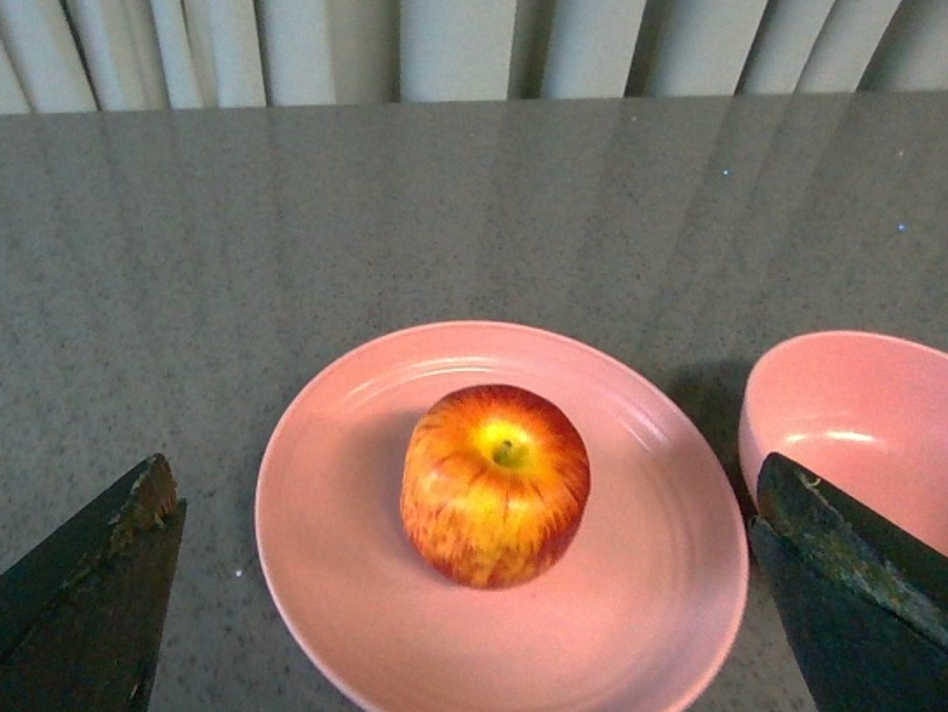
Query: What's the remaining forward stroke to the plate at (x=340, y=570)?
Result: 4.4in
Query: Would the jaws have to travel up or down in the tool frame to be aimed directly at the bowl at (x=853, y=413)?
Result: down
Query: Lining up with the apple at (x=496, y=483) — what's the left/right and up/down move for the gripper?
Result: 1.1in right / 3.8in down
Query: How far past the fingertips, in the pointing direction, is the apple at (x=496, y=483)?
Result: 3.8in
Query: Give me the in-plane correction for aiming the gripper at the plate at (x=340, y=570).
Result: 1.1in left / 6.1in down
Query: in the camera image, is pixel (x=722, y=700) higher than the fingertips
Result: no
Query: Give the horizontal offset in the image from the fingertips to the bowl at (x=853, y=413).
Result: 8.4in right
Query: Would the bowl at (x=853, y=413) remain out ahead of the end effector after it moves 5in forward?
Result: yes
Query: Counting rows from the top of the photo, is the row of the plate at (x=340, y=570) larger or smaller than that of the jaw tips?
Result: larger
